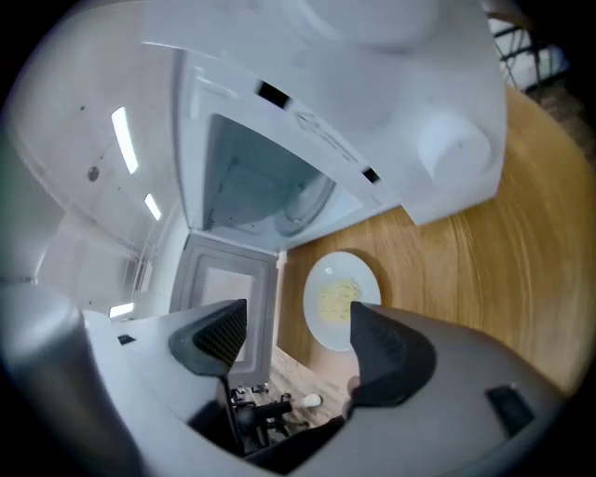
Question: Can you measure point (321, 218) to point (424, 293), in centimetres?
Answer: 18.1 cm

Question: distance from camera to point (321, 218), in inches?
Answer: 9.2 in

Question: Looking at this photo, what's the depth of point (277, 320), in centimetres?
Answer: 33.8 cm

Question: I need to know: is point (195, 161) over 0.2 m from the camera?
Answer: No

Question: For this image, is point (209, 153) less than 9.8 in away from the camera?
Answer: Yes

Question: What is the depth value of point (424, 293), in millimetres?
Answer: 122 mm

